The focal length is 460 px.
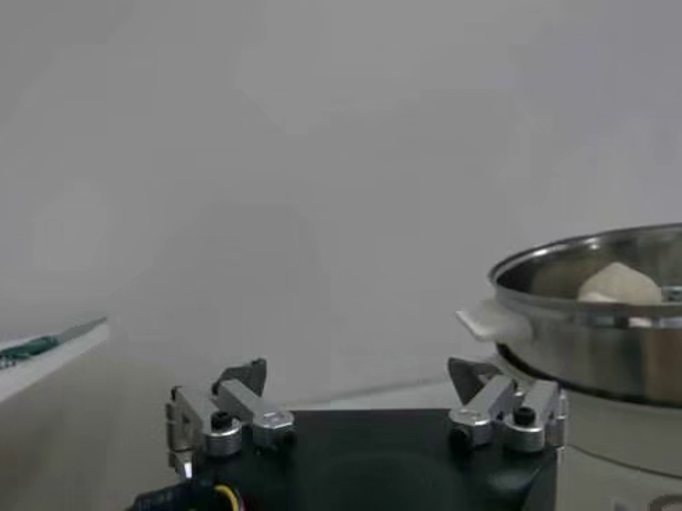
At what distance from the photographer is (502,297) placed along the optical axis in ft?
1.335

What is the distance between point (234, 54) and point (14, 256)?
43.8 cm

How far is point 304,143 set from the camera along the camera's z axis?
0.670 m

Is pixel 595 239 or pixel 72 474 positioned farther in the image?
pixel 72 474

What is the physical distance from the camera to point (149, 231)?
0.673 metres

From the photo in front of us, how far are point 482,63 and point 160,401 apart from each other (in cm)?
71.6

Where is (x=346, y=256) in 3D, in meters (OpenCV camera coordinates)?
(0.008, 0.001, 0.704)

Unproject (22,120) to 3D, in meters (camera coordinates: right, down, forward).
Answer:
(-0.450, -0.191, 0.633)

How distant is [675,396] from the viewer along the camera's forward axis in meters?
0.300

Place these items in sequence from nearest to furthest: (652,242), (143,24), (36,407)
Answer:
(652,242) → (143,24) → (36,407)

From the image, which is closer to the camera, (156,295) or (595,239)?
(595,239)

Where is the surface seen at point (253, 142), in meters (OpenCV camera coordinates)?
(-0.128, -0.164, 0.664)

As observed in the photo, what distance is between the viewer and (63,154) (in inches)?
25.41

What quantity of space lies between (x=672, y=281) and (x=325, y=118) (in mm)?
481

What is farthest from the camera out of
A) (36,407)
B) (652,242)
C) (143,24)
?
(36,407)

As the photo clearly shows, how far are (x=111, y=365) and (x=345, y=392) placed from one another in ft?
1.215

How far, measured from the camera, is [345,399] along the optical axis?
732 mm

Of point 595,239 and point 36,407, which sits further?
point 36,407

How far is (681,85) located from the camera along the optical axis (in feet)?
2.264

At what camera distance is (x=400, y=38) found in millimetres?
657

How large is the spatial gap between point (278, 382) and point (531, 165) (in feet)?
1.706

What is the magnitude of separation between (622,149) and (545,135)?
0.126m

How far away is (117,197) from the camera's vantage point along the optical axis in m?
0.661
